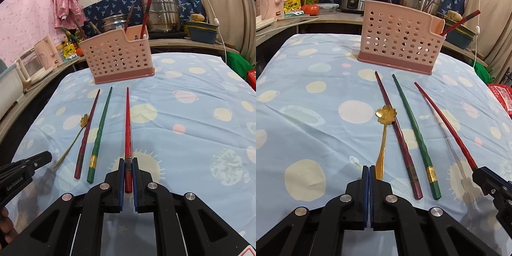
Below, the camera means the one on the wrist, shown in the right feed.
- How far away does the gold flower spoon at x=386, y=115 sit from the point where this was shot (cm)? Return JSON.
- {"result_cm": 20.5}
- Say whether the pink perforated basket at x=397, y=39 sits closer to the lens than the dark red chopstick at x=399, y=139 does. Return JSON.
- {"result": false}
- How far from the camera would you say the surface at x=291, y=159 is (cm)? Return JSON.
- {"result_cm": 13.4}
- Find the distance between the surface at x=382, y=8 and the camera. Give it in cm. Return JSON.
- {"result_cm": 21.3}
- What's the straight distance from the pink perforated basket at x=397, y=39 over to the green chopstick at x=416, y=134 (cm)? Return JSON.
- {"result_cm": 20.7}
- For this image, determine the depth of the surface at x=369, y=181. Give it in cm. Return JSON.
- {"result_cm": 9.8}
